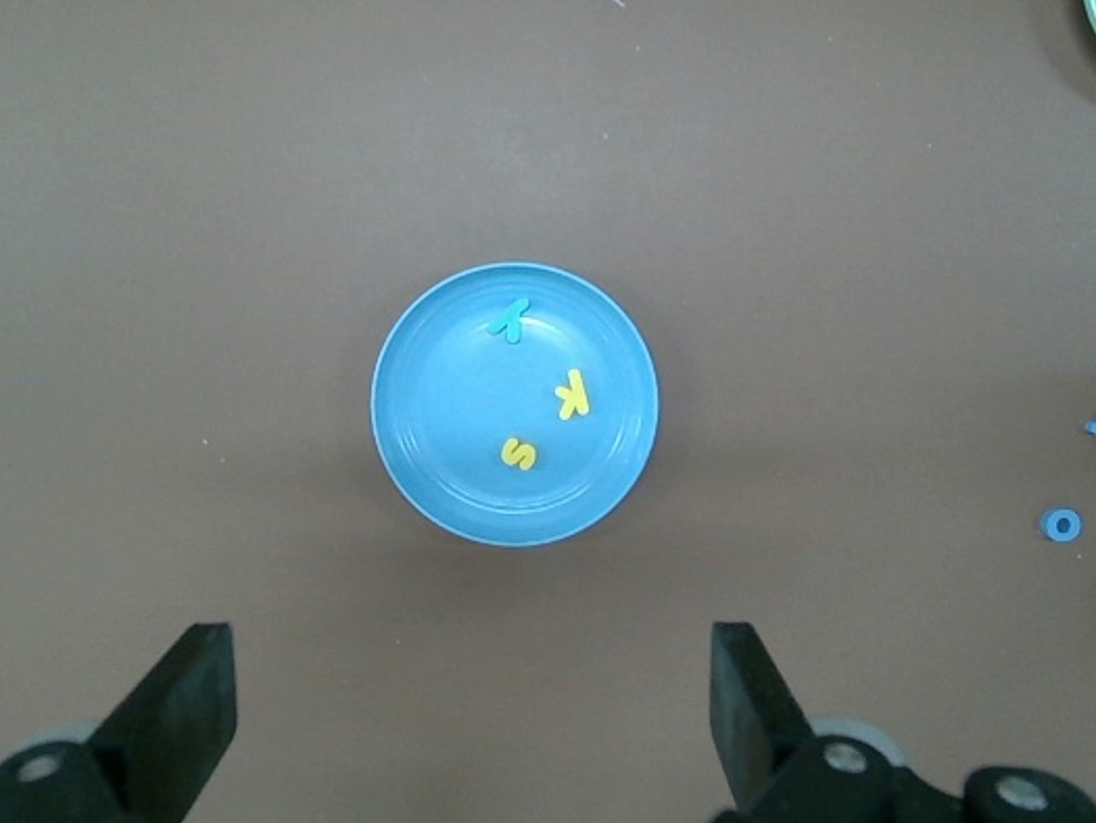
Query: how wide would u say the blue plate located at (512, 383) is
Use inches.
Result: I'd estimate 7.7 inches.
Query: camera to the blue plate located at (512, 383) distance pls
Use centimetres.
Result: That's 57.5 centimetres.
